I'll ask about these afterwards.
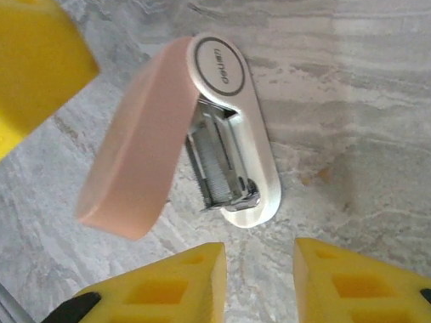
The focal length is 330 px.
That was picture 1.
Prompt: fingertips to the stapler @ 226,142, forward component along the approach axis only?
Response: 2.9 cm

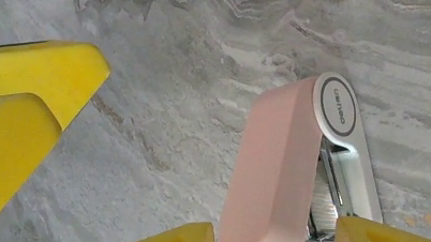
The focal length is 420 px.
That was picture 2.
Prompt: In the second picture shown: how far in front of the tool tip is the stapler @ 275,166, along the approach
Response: 3.2 cm

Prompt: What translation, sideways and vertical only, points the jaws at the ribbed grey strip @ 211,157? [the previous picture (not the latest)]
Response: 1.6 cm left, then 1.7 cm up

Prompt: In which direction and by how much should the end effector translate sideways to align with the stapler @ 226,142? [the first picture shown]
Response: 1.1 cm left

